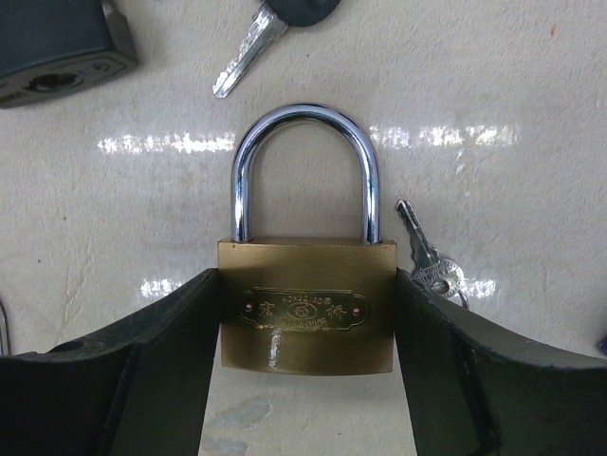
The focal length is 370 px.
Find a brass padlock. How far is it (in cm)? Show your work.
Position in the image: (308, 304)
Opposite edges: (307, 104), (307, 373)
Size in the image = 373 − 104 = 269 px
Actual size ≈ 9.7 cm
Depth = focal length × actual size ÷ size in the image = 370 × 9.7 ÷ 269 = 13.3 cm
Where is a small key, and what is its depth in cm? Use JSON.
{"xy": [277, 14], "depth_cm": 12.3}
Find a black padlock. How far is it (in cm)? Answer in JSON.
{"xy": [62, 47], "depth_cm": 11.2}
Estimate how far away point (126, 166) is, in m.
0.146
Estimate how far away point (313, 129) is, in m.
0.140
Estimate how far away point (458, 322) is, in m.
0.090
